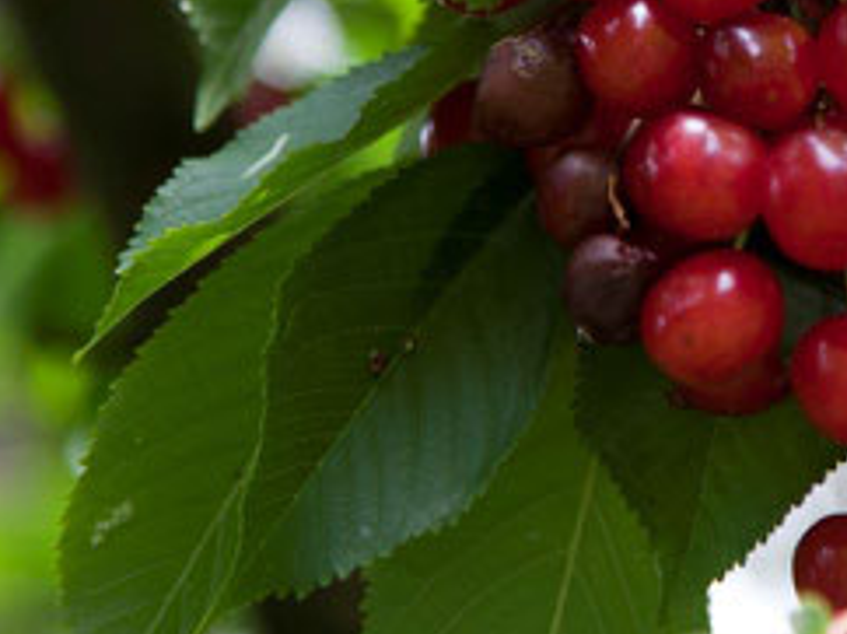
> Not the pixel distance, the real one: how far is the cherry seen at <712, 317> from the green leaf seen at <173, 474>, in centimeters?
about 9.4 centimeters
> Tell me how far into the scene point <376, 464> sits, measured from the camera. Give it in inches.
about 18.9 inches
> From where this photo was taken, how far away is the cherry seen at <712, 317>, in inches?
about 18.0 inches
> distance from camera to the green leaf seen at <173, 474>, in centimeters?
about 49.1 centimeters
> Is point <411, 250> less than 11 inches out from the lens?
no
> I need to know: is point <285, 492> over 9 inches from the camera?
yes
